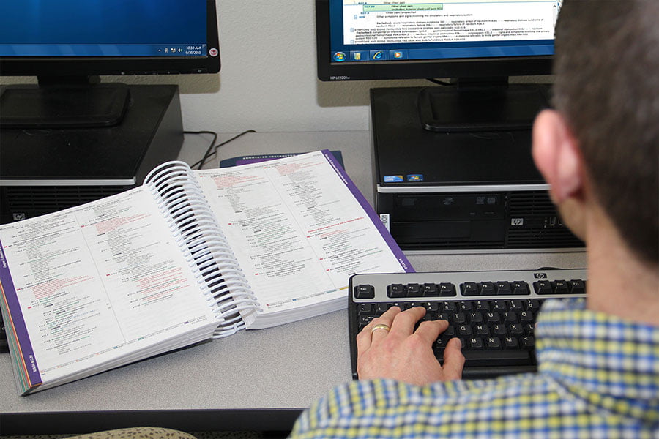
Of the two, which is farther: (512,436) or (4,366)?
(4,366)

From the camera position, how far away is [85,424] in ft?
2.36

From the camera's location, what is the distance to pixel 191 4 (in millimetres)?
1023

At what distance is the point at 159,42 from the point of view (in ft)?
3.43

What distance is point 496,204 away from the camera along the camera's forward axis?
0.94 meters

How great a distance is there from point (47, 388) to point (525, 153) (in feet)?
2.27

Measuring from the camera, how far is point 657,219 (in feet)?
1.24

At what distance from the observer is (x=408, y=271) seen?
0.89 metres

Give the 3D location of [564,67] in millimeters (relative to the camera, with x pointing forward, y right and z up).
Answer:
(418, 143, 92)

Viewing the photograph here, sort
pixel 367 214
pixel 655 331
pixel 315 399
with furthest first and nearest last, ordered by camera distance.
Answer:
1. pixel 367 214
2. pixel 315 399
3. pixel 655 331

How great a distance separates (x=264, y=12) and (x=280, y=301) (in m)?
0.60

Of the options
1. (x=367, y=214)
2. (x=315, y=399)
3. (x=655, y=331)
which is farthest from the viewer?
(x=367, y=214)

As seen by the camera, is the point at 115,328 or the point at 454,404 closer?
the point at 454,404

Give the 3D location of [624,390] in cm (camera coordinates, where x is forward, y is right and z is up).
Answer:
(39, 17, -10)

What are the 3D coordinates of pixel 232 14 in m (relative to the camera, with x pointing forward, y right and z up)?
(1.21, -0.17, 0.36)

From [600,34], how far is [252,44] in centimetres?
92

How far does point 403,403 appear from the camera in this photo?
0.47m

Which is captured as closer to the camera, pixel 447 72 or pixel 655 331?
pixel 655 331

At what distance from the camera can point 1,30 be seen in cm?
102

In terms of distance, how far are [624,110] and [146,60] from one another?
0.83 meters

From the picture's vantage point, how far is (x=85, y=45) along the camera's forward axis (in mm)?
1043

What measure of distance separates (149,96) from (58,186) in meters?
0.30

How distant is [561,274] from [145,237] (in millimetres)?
524
